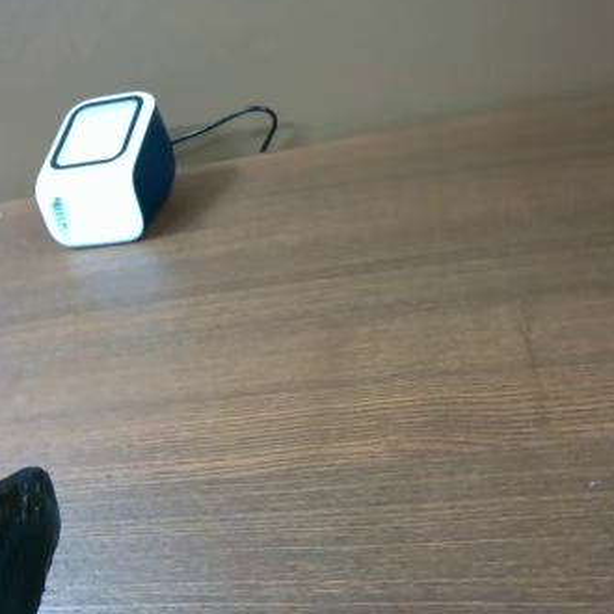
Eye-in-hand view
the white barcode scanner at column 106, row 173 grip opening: 110 millimetres
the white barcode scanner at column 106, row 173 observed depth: 475 millimetres
